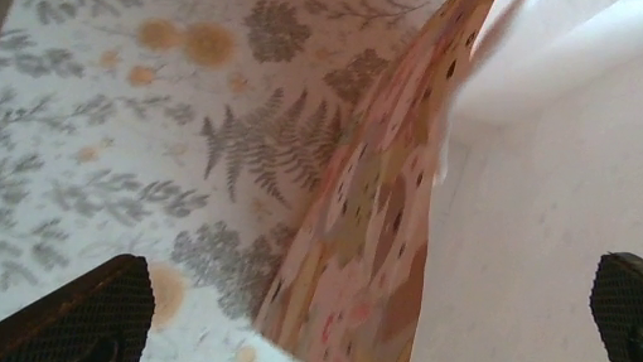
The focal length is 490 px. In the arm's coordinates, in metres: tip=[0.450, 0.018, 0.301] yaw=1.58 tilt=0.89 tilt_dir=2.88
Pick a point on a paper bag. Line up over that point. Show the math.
Paper bag: pixel (342, 304)
Where the gripper would land: (245, 300)
Gap right in the picture ≈ 0.017 m
Gap up in the picture ≈ -0.004 m
Picture right, in the arm's axes = (cos(yaw), sin(yaw)) = (cos(1.58), sin(1.58)) = (-0.009, 1.000)
Picture up, in the arm's axes = (-sin(yaw), cos(yaw)) = (-1.000, -0.009)
Move = gap right × picture right + gap up × picture up = 0.017 × (-0.009, 1.000) + (-0.004) × (-1.000, -0.009) = (0.004, 0.017) m
Goal = tip + move = (0.450, 0.018) + (0.004, 0.017) = (0.454, 0.035) m
Length of the move = √(0.004² + 0.017²) = 0.017 m
Lined up before the move (within 0.02 m)? 0.017 < 0.02, so yes
